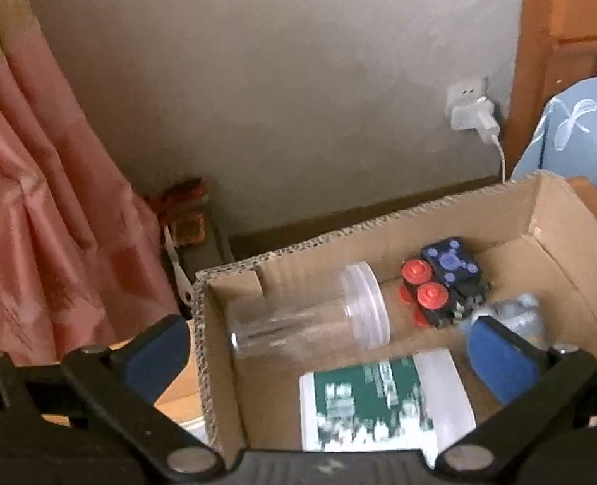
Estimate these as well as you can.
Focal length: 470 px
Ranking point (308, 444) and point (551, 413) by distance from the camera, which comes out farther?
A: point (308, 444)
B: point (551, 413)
A
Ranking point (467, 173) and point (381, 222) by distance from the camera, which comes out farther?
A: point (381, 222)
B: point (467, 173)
B
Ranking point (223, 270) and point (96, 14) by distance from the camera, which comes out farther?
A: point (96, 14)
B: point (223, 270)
A
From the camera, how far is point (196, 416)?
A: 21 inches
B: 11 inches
B
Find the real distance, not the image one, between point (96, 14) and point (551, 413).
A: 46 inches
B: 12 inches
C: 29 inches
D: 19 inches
C
